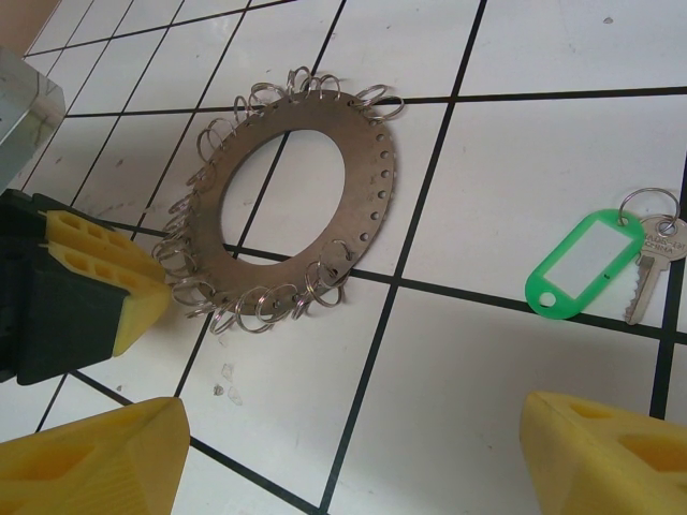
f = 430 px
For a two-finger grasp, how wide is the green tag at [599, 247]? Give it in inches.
0.9 in

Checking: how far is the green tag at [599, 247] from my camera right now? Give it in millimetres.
156 mm

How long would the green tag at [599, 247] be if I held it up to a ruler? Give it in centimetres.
4.9 cm

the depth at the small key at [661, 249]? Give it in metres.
0.147 m

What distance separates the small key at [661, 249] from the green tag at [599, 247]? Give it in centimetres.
1.9 cm

